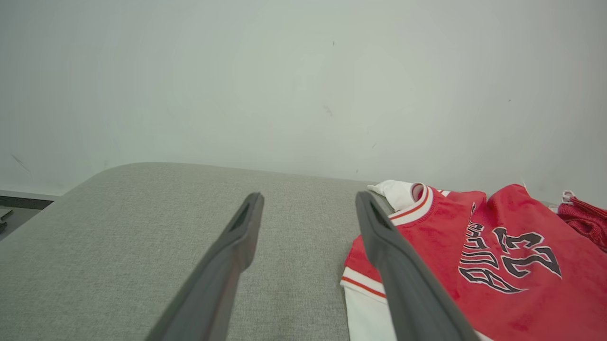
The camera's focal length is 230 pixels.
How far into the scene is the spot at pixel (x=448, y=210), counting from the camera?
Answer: roughly 10.8 inches
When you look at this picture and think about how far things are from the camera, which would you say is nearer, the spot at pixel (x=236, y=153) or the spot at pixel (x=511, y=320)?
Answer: the spot at pixel (x=511, y=320)
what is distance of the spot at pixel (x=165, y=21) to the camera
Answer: roughly 20.3 inches
